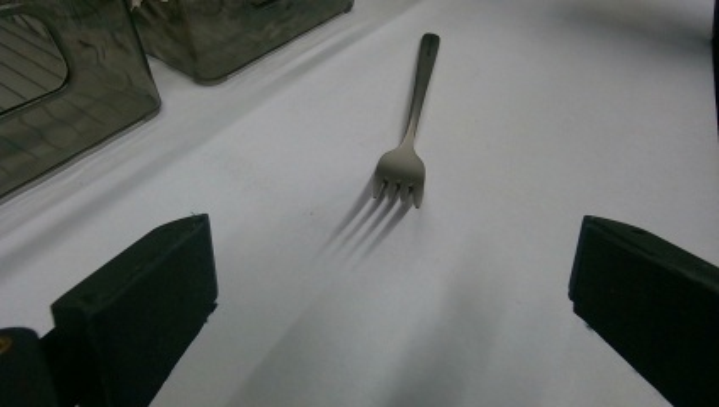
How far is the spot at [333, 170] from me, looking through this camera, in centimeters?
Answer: That's 17.5 cm.
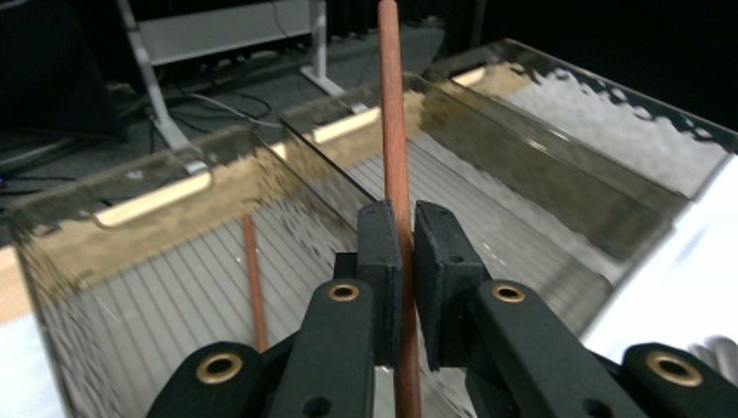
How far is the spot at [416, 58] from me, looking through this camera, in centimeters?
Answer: That's 206.9 cm.
